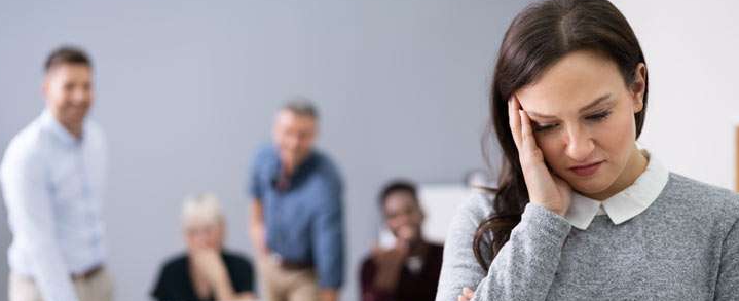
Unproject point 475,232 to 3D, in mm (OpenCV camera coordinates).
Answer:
(142, 110, 1236)

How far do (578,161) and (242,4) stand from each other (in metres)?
3.56

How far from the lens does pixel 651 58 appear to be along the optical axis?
120 inches

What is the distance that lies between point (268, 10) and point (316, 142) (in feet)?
2.28

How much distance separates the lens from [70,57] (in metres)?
4.23

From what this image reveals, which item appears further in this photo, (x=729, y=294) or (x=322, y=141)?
(x=322, y=141)

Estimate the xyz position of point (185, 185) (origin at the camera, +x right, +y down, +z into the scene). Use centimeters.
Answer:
(-89, 17, 447)

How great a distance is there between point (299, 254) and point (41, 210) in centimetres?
137

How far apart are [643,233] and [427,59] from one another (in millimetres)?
3670

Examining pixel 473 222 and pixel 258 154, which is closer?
pixel 473 222

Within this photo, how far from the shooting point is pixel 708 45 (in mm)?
2625

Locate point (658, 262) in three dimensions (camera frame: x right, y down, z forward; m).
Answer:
(0.36, 0.14, 1.16)

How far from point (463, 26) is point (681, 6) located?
211cm

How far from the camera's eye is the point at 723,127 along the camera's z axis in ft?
8.51

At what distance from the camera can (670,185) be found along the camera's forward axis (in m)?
1.22

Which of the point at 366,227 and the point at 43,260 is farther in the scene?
the point at 366,227

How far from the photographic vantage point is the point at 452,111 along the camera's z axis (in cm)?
487

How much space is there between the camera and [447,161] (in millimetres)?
4862

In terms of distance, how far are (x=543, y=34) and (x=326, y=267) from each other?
138 inches

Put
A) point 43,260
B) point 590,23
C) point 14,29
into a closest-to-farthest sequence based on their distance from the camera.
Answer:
point 590,23
point 43,260
point 14,29

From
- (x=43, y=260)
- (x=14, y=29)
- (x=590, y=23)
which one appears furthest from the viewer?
(x=14, y=29)

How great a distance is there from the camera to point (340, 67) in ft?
15.3

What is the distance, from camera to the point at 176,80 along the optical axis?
14.6ft
